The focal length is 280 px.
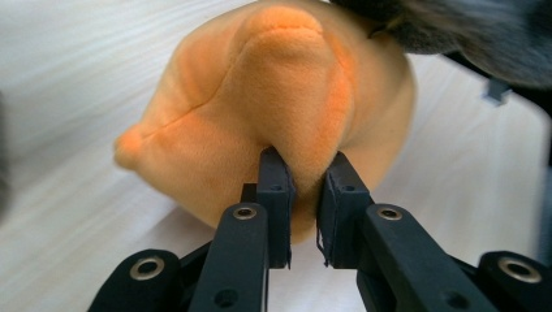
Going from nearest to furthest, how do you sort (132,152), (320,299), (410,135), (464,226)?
(132,152), (320,299), (464,226), (410,135)

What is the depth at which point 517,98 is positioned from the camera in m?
0.32

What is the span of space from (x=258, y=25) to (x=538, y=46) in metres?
0.11

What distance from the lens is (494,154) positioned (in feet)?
0.84

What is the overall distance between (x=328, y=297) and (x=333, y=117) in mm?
112

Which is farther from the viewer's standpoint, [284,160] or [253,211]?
[284,160]

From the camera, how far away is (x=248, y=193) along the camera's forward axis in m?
0.09

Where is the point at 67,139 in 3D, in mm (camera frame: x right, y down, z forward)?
(-135, -11, 181)

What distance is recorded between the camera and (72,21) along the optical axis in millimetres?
251

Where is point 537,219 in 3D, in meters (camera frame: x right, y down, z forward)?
(0.203, 0.049, 0.219)

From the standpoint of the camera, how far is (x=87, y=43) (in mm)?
238

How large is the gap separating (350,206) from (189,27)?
26.8cm

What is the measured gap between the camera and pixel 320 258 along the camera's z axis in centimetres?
16.8

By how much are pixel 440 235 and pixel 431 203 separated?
25mm

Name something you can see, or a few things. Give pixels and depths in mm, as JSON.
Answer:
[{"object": "orange plush toy", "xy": [280, 103], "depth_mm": 87}]

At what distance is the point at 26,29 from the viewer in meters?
0.23

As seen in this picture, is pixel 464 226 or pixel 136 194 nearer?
pixel 136 194

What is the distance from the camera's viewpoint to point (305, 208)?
9.6cm
